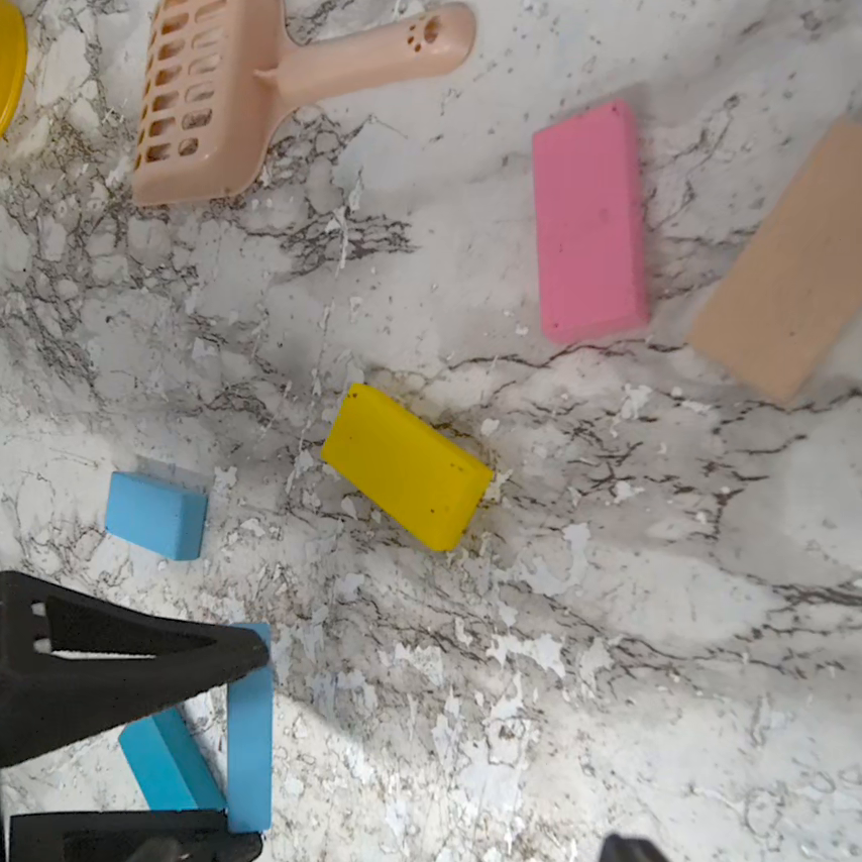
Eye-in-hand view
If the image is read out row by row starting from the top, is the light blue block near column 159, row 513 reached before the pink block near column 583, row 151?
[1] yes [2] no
2
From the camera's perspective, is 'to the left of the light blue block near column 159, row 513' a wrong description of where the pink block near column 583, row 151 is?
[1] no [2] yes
2
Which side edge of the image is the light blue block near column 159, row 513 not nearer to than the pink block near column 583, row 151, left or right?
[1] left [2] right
2
